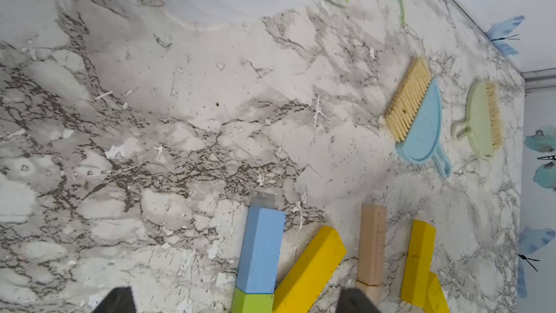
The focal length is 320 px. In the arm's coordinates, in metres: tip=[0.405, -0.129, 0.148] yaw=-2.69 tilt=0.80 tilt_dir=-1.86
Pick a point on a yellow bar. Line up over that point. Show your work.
Yellow bar: at (302, 285)
Going straight down, the gripper lands at: (115, 222)
Error right in the picture ≈ 0.151 m
Error up in the picture ≈ -0.064 m
Picture right, in the arm's axes = (cos(yaw), sin(yaw)) = (cos(-2.69), sin(-2.69)) = (-0.900, -0.436)
Picture up, in the arm's axes = (-sin(yaw), cos(yaw)) = (0.436, -0.900)
Move = error right × picture right + error up × picture up = 0.151 × (-0.900, -0.436) + (-0.064) × (0.436, -0.900) = (-0.164, -0.008) m
New position = tip + move = (0.405, -0.129) + (-0.164, -0.008) = (0.241, -0.137) m
Length of the move = √((-0.164)² + (-0.008)²) = 0.164 m
Lined up before the move (within 0.02 m)? 0.164 ≥ 0.02, so no
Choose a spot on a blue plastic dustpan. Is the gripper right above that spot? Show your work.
Blue plastic dustpan: at (421, 146)
Going straight down, the gripper lands at: (115, 222)
Error right in the picture ≈ 0.377 m
Error up in the picture ≈ 0.048 m
Picture right, in the arm's axes = (cos(yaw), sin(yaw)) = (cos(-2.69), sin(-2.69)) = (-0.900, -0.436)
Picture up, in the arm's axes = (-sin(yaw), cos(yaw)) = (0.436, -0.900)
Move = error right × picture right + error up × picture up = 0.377 × (-0.900, -0.436) + 0.048 × (0.436, -0.900) = (-0.318, -0.208) m
New position = tip + move = (0.405, -0.129) + (-0.318, -0.208) = (0.087, -0.337) m
Length of the move = √((-0.318)² + (-0.208)²) = 0.380 m
Lined up (within 0.02 m)? 0.380 ≥ 0.02, so no
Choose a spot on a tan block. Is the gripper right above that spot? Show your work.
Tan block: at (374, 215)
Going straight down, the gripper lands at: (115, 222)
Error right in the picture ≈ 0.260 m
Error up in the picture ≈ -0.021 m (measured parallel to the ground, though from here the point appears above the landing spot)
Picture right, in the arm's axes = (cos(yaw), sin(yaw)) = (cos(-2.69), sin(-2.69)) = (-0.900, -0.436)
Picture up, in the arm's axes = (-sin(yaw), cos(yaw)) = (0.436, -0.900)
Move = error right × picture right + error up × picture up = 0.260 × (-0.900, -0.436) + (-0.021) × (0.436, -0.900) = (-0.243, -0.094) m
New position = tip + move = (0.405, -0.129) + (-0.243, -0.094) = (0.162, -0.223) m
Length of the move = √((-0.243)² + (-0.094)²) = 0.261 m
Lined up (within 0.02 m)? 0.261 ≥ 0.02, so no
